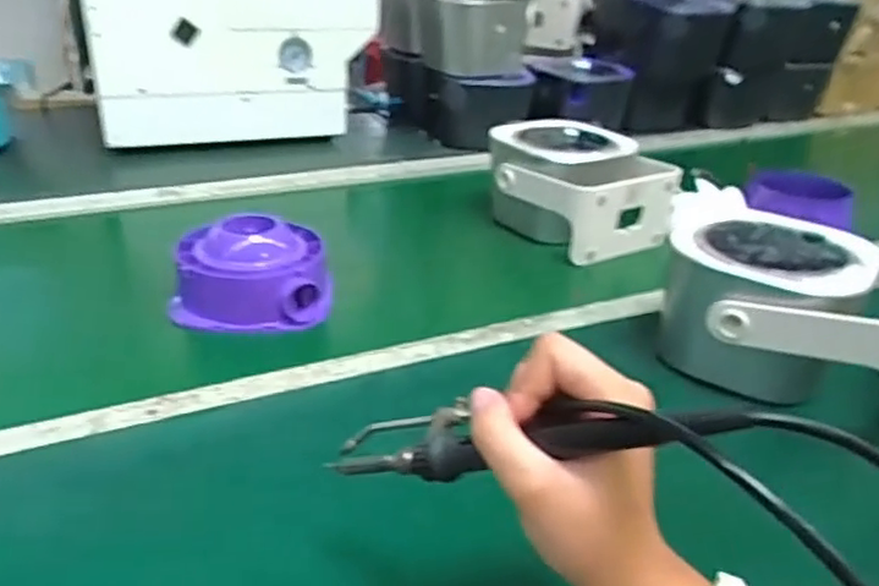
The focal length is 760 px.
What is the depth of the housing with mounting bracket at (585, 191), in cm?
86.1
